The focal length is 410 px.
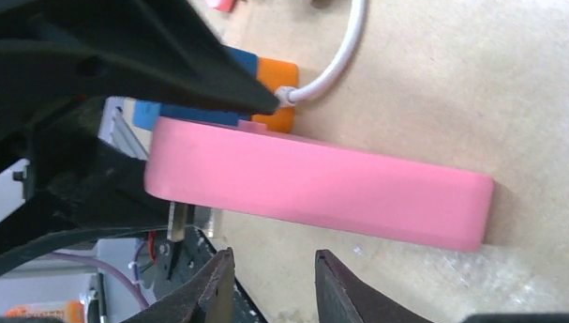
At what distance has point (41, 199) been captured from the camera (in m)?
0.189

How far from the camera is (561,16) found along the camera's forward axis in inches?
5.94

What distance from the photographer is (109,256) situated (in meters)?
0.652

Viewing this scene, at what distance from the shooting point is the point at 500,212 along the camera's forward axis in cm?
16.2

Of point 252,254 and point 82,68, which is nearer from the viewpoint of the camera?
point 82,68

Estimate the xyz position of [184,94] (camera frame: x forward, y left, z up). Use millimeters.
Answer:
(155, 38, 25)

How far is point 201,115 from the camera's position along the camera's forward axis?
18.7cm

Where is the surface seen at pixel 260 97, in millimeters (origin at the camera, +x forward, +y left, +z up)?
(179, 11, 28)

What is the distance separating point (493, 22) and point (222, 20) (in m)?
0.271

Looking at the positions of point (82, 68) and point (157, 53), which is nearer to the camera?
point (82, 68)

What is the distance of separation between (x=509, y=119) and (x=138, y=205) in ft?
0.575

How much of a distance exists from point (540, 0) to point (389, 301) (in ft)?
0.443

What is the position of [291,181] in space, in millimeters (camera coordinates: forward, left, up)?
(149, -3, -8)

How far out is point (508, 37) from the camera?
0.167m

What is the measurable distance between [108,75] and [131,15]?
0.113 feet

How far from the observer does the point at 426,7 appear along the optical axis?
0.200 m

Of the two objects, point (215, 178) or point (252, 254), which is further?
point (252, 254)

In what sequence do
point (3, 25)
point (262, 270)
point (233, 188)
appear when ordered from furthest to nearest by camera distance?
point (262, 270)
point (233, 188)
point (3, 25)

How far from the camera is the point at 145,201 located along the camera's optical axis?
0.210m

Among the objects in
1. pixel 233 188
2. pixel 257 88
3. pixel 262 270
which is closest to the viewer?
pixel 233 188

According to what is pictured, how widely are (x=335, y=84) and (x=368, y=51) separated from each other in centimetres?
3.0

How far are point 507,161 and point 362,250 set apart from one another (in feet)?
0.296

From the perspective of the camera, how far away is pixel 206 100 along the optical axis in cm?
16.1
